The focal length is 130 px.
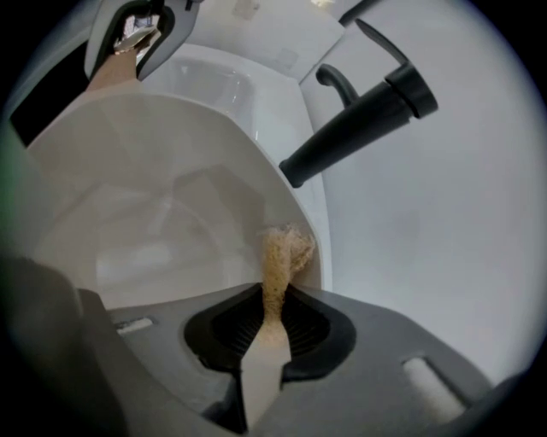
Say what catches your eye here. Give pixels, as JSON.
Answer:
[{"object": "pan", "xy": [144, 205]}]

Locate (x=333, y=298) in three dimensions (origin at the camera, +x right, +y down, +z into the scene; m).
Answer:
(0.040, 0.054, 0.074)

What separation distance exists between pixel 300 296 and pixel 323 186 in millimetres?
172

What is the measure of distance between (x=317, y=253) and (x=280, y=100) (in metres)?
0.279

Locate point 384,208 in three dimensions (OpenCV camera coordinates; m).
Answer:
(0.140, -0.013, 0.136)

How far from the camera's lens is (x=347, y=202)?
181mm

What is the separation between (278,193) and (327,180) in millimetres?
135

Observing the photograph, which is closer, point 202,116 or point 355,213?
point 202,116

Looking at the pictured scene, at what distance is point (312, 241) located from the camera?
0.369 ft

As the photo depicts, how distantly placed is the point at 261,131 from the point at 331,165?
0.110 m

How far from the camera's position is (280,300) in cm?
9.5

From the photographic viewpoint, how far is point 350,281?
0.521 feet

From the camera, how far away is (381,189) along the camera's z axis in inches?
5.47

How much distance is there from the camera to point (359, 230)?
0.162m

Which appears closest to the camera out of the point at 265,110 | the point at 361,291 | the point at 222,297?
the point at 222,297

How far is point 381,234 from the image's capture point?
0.136 m

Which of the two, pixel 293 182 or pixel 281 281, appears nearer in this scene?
pixel 281 281

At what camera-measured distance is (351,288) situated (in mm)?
155
